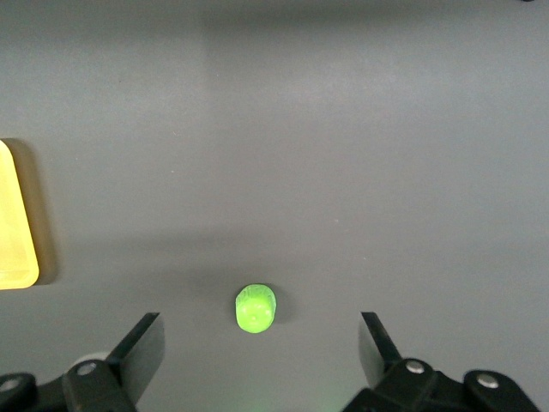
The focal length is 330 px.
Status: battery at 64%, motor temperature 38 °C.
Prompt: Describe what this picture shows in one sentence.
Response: A small bright green object sits on a plain grey surface between two black gripper fingers, with part of a yellow object at the left edge.

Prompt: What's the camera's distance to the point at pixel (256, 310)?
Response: 54.9 cm

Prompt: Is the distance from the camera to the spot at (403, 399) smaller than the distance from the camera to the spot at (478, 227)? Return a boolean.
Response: true

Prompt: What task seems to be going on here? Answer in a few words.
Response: Probably picking up the green object

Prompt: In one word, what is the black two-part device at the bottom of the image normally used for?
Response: Grasping

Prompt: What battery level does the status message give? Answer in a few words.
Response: 64%

